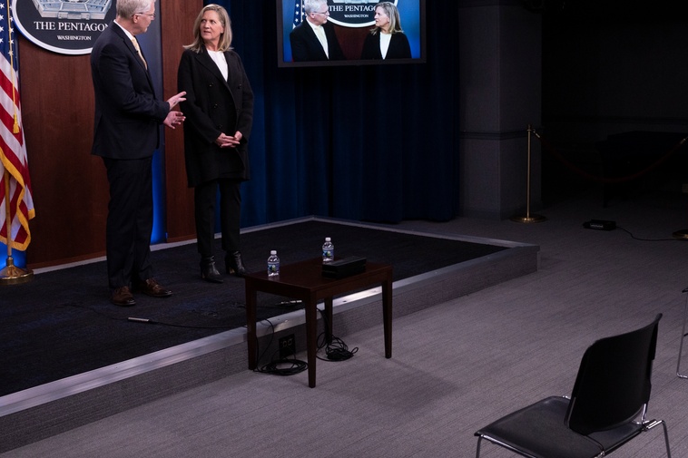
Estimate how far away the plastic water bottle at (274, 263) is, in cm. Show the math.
Edges: (273, 249), (273, 277)
Real span ≈ 13.0 cm
Span in the image = 277 - 249 = 28 px
Focal length ≈ 870 px
Distance = focal length · real span / span in the image = 870 · 13.0 / 28 = 403.9 cm
